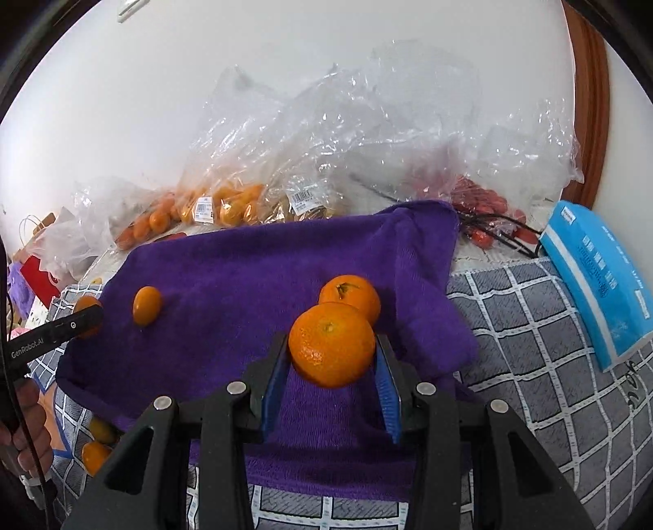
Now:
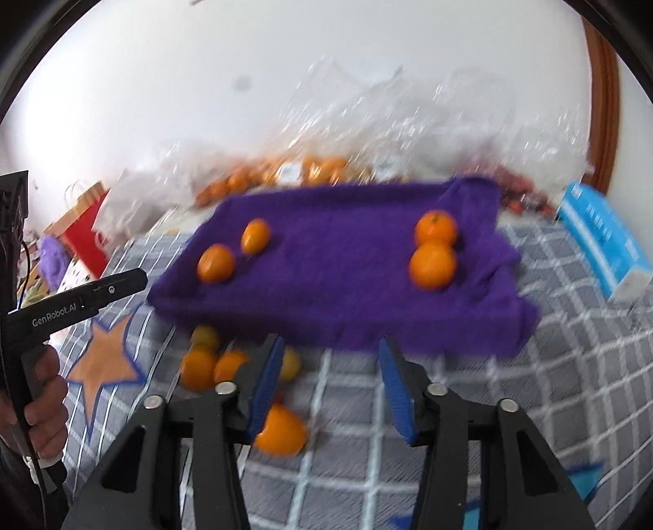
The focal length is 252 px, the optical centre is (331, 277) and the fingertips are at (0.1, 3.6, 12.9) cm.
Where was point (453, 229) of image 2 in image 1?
[373, 299]
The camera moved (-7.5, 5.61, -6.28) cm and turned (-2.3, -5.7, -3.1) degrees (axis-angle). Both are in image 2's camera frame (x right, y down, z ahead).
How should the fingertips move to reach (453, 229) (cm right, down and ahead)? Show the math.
In image 1: (373, 299)
Lens distortion: too large to triangulate
Estimated depth ~ 21.9 cm
Right of the camera ~ 11.8 cm
Down from the camera ~ -4.6 cm
From the fingertips = (right, down, depth) - fingertips = (11.8, -4.6, 21.9) - (0.1, 3.6, 12.9) = (11.7, -8.2, 9.0) cm
Between the fingers? no
